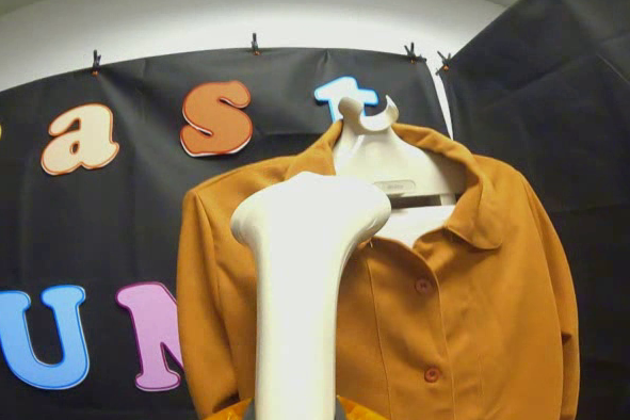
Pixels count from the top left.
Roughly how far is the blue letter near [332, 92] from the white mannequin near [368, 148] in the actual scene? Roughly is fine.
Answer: 78 centimetres
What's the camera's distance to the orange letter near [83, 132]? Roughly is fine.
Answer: 80 centimetres
